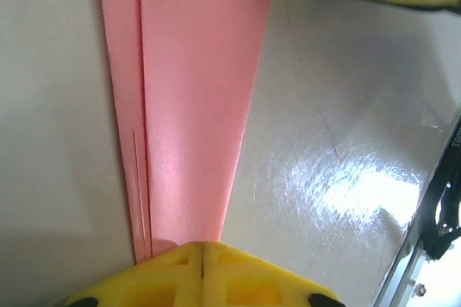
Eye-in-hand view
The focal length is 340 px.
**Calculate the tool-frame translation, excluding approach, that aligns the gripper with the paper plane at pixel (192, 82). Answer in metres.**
Left 0.003 metres, up 0.047 metres.

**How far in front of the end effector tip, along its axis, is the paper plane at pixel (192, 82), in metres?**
0.013 metres.

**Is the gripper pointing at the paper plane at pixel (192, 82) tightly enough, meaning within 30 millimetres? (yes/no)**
No.

